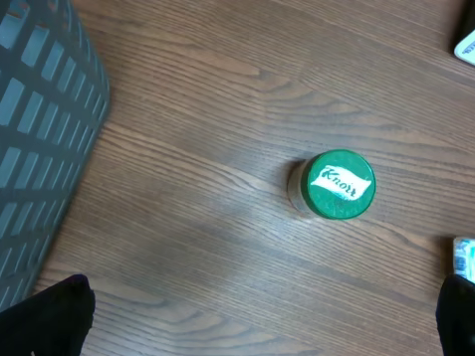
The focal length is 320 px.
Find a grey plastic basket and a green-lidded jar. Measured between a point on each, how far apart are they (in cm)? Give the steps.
Grey plastic basket: at (20, 85), depth ≈ 17.9 cm
Green-lidded jar: at (332, 185), depth ≈ 29.4 cm
Gap across the image ≈ 21.1 cm
Depth gap = 29.4 - 17.9 = 11.5 cm
Distance = √(gap across the image² + depth gap²) = √(21.1² + 11.5²) = 24.0 cm
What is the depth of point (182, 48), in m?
0.378
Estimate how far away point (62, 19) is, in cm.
20.0
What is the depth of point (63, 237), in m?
0.350
